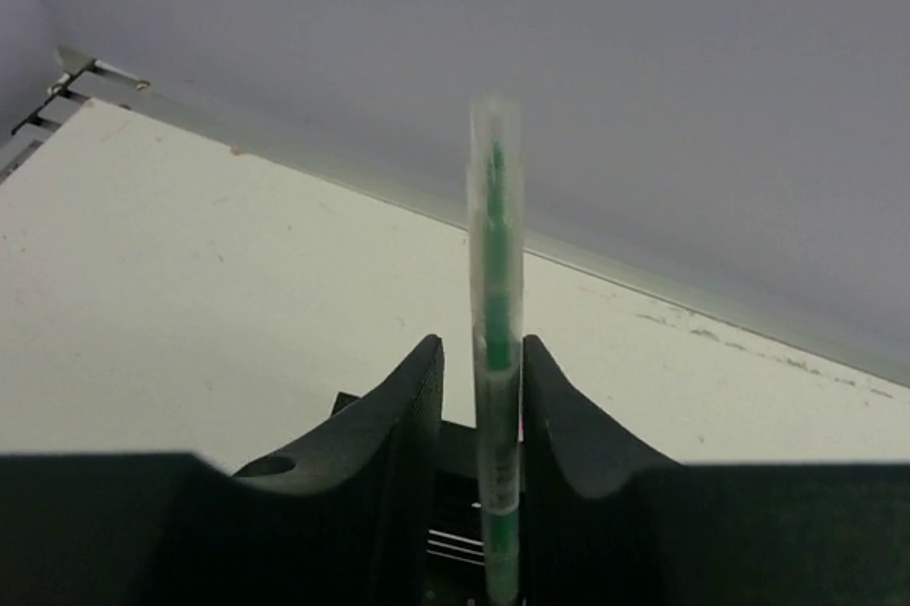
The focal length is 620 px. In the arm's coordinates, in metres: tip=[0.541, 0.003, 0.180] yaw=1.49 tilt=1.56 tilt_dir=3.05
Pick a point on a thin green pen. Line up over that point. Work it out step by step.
Thin green pen: pixel (502, 363)
Spot straight below the gripper: (373, 571)
Error right in the picture ~ -0.001 m
Error up in the picture ~ -0.011 m (as if seen from straight overhead; perspective puts the point's pixel above the landing spot)
Picture right, in the arm's axes = (cos(yaw), sin(yaw)) = (cos(1.49), sin(1.49)) = (0.081, 0.997)
Picture up, in the arm's axes = (-sin(yaw), cos(yaw)) = (-0.997, 0.081)
Move = error right * picture right + error up * picture up = -0.001 * (0.081, 0.997) + (-0.011) * (-0.997, 0.081) = (0.011, -0.002) m
Goal = tip + move = (0.541, 0.003) + (0.011, -0.002) = (0.552, 0.001) m
Length of the move = sqrt(0.011**2 + (-0.002)**2) = 0.011 m
Lined up to begin with (within 0.02 m)? 0.011 < 0.02, so yes
